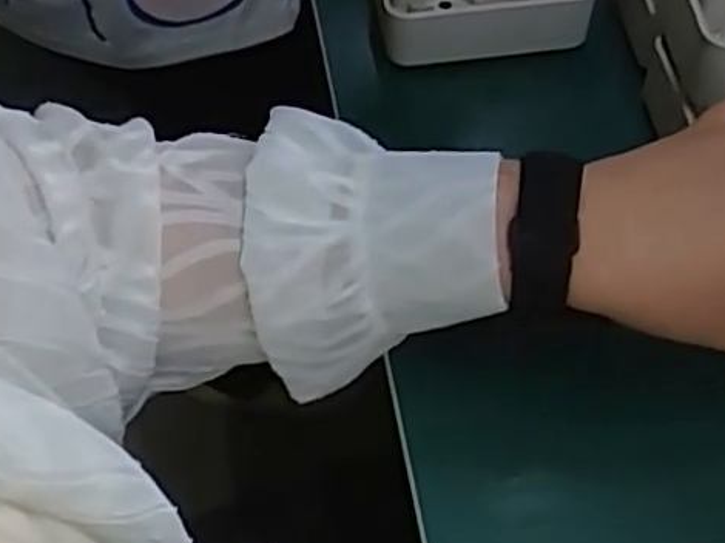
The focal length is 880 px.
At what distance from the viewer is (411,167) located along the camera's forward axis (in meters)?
0.360

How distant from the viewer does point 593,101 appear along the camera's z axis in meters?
0.540

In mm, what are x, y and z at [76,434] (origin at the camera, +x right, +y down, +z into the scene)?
(-84, 48, 260)

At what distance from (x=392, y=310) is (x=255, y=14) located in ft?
1.068

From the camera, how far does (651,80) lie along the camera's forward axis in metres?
0.516

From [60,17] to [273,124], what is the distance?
0.299 m

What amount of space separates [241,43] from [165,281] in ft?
1.062

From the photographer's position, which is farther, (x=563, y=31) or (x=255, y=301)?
(x=563, y=31)

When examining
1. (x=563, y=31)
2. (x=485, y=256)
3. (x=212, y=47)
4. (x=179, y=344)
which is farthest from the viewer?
(x=212, y=47)

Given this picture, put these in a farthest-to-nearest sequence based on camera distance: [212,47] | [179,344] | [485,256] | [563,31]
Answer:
[212,47] > [563,31] > [179,344] > [485,256]

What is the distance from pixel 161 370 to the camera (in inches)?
16.63

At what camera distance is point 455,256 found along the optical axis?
0.338 metres

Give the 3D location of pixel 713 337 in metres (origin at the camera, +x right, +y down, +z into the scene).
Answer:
(0.141, 0.026, 0.358)

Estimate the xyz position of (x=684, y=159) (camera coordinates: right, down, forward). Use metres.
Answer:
(0.131, -0.046, 0.359)

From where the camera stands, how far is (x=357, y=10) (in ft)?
2.062

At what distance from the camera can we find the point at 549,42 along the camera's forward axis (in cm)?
53.8

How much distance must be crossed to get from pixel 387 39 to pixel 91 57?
22.9cm

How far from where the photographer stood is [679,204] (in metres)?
0.343

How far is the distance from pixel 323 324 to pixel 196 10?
1.095ft

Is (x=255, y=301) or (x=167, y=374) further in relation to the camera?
(x=167, y=374)

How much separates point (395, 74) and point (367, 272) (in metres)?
0.238

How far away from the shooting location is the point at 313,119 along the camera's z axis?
1.230ft

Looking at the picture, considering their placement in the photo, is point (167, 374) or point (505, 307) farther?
point (167, 374)
